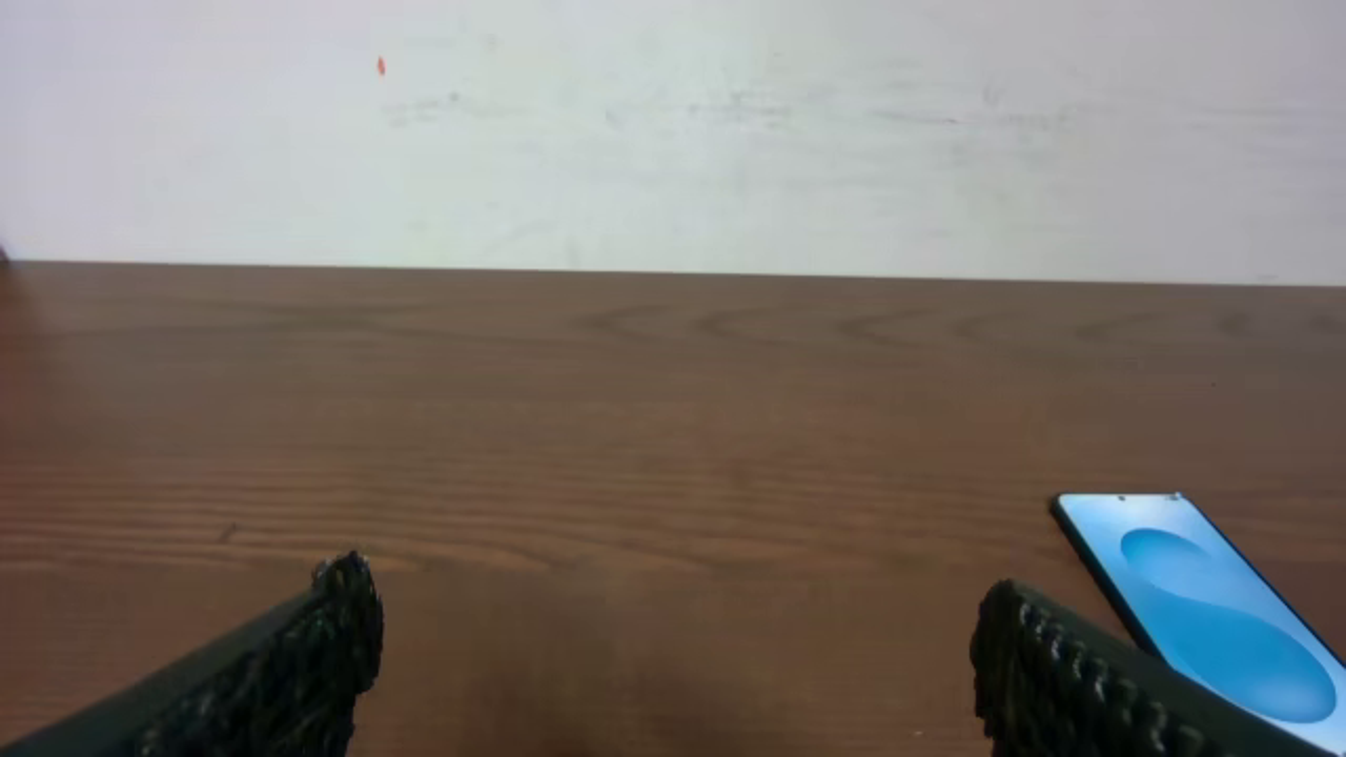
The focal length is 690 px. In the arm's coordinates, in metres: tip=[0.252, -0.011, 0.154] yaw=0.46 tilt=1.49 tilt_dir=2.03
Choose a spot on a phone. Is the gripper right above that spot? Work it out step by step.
Phone: pixel (1199, 606)
Going straight down, the gripper lands: below the picture
Error right in the picture ≈ 0.237 m
Error up in the picture ≈ 0.144 m
Picture right, in the arm's axes = (cos(yaw), sin(yaw)) = (cos(0.46), sin(0.46)) = (0.896, 0.444)
Picture up, in the arm's axes = (-sin(yaw), cos(yaw)) = (-0.444, 0.896)
Move = error right · picture right + error up · picture up = 0.237 · (0.896, 0.444) + 0.144 · (-0.444, 0.896) = (0.148, 0.234) m
Goal = tip + move = (0.252, -0.011) + (0.148, 0.234) = (0.400, 0.223) m
Distance to move = √(0.148² + 0.234²) = 0.277 m
Lined up (within 0.02 m)? 0.277 ≥ 0.02, so no
